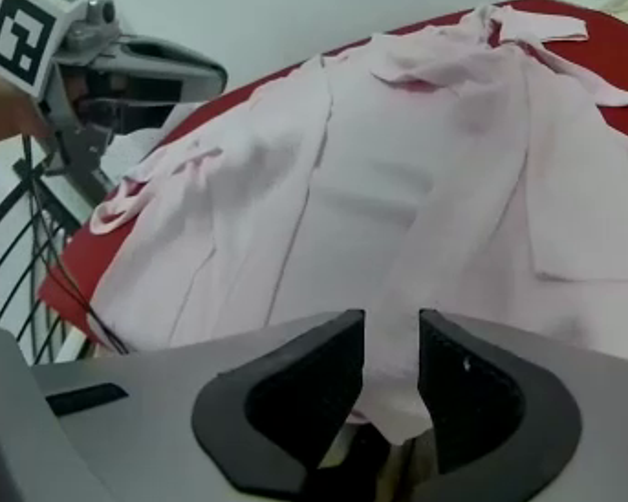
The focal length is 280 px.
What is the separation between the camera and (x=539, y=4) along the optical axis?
0.998 ft

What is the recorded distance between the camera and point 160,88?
184 millimetres

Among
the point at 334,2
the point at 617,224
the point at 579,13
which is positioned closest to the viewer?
the point at 617,224

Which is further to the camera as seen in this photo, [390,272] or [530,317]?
[390,272]

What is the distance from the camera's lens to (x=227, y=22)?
0.674 metres

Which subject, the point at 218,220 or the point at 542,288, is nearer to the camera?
the point at 542,288

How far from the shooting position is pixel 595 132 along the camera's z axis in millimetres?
108

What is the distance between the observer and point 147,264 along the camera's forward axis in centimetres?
30.2

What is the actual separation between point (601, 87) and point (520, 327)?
22.5cm

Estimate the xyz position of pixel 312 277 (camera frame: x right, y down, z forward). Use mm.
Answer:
(-1, 18, 193)

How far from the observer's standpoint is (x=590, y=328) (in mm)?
85

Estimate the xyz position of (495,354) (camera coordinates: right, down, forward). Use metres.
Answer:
(0.049, 0.033, 0.069)

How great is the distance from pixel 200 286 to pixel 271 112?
0.309m

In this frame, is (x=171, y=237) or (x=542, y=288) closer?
(x=542, y=288)

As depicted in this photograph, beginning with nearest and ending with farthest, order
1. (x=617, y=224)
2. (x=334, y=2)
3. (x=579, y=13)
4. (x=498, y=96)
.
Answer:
(x=617, y=224)
(x=498, y=96)
(x=579, y=13)
(x=334, y=2)

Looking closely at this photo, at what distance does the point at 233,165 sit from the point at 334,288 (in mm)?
249

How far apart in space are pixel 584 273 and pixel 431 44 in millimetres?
395

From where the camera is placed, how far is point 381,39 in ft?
1.531

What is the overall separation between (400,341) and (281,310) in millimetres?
82

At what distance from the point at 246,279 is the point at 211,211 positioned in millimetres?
121

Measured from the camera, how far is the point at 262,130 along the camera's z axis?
0.396m

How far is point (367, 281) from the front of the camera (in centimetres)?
16.9

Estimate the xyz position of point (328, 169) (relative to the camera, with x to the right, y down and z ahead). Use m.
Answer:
(0.012, -0.077, 0.257)
